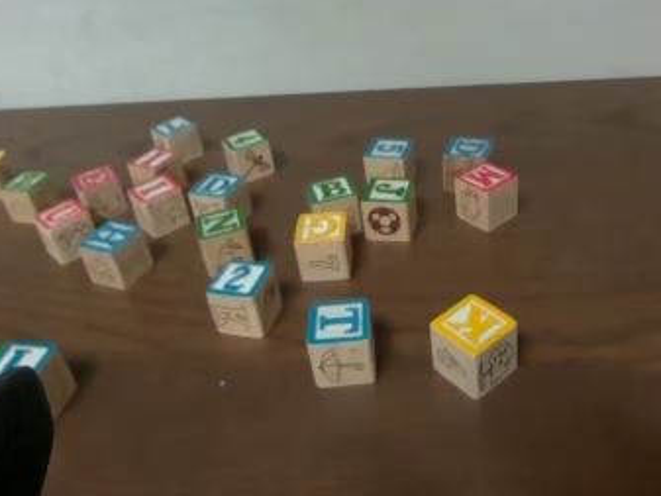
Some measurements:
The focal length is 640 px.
(1) How wide is the blue-faced cube at 338,326 where the fingers would close on it, in cm?
Solution: around 3.1 centimeters
(2) will need to grip the yellow block at 473,324, how wide is it
Use cm.
Solution: around 2.8 centimeters
(3) Does a 2 centimeters opening suffice to grasp the blue-edged cube at 116,255 across its width? Return a boolean.
Solution: false
